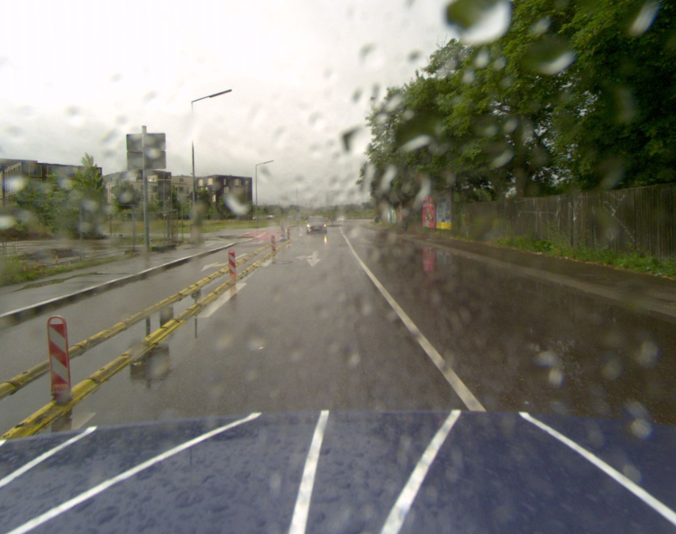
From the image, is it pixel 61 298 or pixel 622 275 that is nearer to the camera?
pixel 61 298

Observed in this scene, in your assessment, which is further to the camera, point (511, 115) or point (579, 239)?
point (511, 115)

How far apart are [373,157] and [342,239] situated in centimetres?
1009

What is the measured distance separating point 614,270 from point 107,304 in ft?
38.2

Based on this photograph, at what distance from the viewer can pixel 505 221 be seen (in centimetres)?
1696

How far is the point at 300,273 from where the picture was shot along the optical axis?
1106cm

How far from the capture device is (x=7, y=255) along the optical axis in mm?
10251

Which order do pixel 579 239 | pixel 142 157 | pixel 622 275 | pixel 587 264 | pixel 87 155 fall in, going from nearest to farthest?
pixel 622 275 < pixel 587 264 < pixel 579 239 < pixel 142 157 < pixel 87 155

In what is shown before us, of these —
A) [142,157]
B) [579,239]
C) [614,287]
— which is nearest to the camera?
[614,287]

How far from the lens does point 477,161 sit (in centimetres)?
1620

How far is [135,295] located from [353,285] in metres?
5.01

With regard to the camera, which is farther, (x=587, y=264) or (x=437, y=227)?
(x=437, y=227)

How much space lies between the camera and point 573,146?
918cm

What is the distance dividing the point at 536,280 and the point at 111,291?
10035 mm

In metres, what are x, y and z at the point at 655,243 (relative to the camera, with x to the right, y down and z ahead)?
(7.46, -0.59, 9.40)

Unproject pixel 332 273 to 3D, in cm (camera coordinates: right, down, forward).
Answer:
(-17, 13, 1087)

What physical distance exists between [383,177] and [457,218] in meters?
12.5

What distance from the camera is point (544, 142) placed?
51.4ft

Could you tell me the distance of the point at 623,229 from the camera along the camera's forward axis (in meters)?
10.3

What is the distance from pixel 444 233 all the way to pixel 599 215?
11.8 metres

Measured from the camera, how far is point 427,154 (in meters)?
20.5

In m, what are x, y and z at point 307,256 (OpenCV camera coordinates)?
(-1.22, -0.49, 15.63)

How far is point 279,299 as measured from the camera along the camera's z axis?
26.2ft
